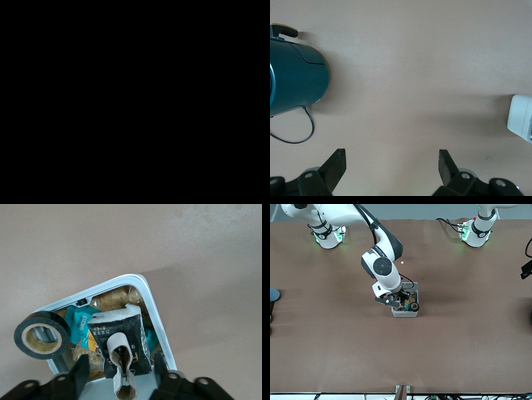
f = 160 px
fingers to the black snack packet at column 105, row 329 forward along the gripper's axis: 0.8 inches.
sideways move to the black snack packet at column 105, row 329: Left 0.8 inches.
